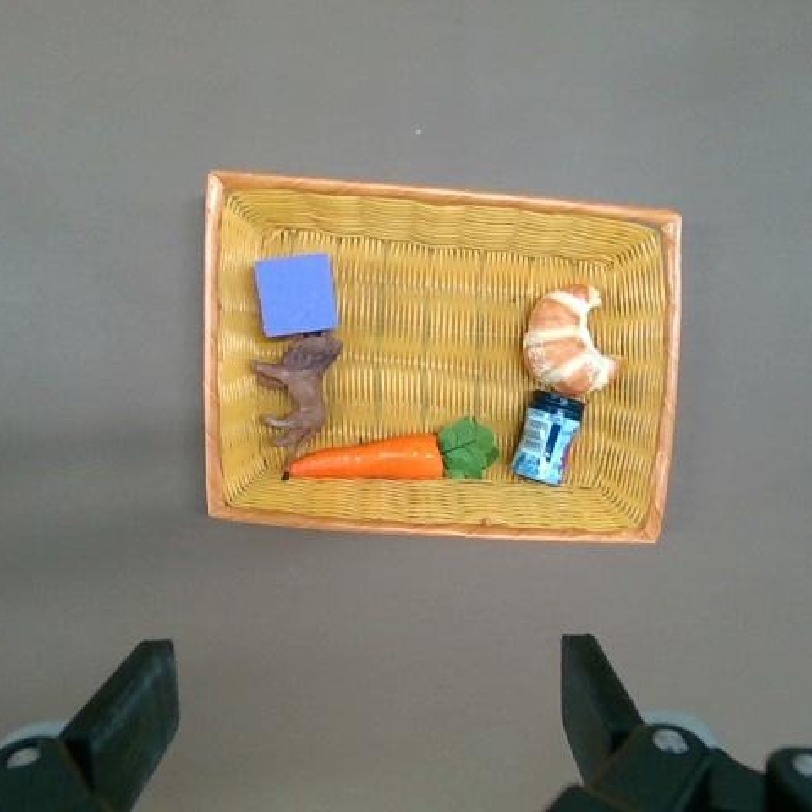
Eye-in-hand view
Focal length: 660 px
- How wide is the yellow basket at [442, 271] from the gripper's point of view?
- roughly 39.2 centimeters
